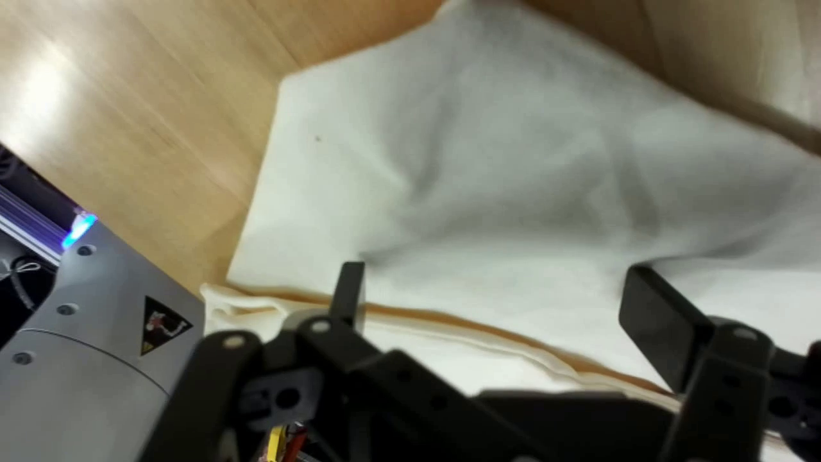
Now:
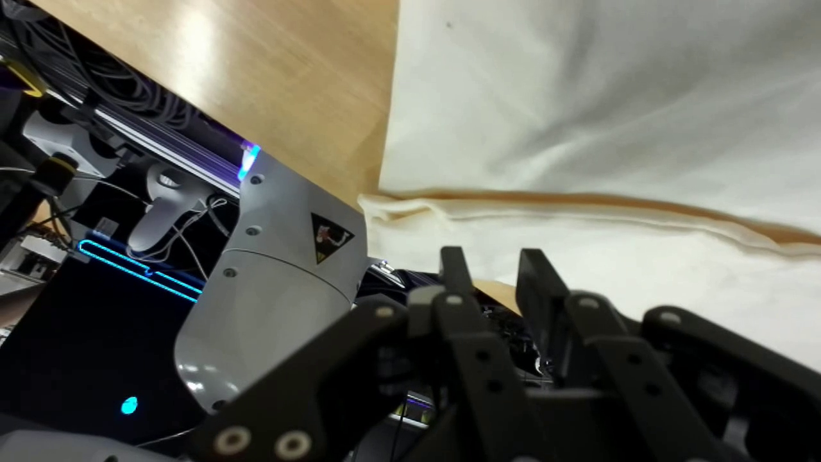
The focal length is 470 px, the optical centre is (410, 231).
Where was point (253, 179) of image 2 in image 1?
[81, 250]
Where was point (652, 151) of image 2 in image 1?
[482, 281]
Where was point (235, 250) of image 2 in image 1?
[37, 331]
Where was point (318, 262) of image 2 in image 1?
[143, 353]
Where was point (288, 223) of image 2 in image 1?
[114, 305]
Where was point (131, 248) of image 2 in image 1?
out of view
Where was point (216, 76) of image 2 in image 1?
[60, 136]
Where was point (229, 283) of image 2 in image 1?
[18, 372]
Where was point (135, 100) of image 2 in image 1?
out of view
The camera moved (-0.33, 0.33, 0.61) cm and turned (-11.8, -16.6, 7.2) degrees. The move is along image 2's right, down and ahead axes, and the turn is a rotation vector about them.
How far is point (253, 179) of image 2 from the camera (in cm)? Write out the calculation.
Match in image 1: (81, 250)
Lens distortion: small
Without the rotation = (81, 250) rotated by (11.8, 16.6, -7.2) degrees = (251, 184)
Shift in y = 184 − 179 = 5 px, too small to triangulate
Depth by eye ≈ 38.4 cm
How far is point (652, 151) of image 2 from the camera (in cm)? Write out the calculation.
Match in image 1: (482, 281)
Lens distortion: small
Without the rotation = (482, 281) rotated by (11.8, 16.6, -7.2) degrees = (633, 164)
Shift in x = 633 − 652 = -19 px
Pixels from centre = 633 − 410 = 223 px
Depth = (focal length × move right − pixels from centre × move ahead) ÷ shift = (470 × (-0.33) − 223 × 0.61) ÷ (-19) = (-155.1 − 136.03) ÷ (-19) = -291.13 ÷ (-19) = 15.3 cm
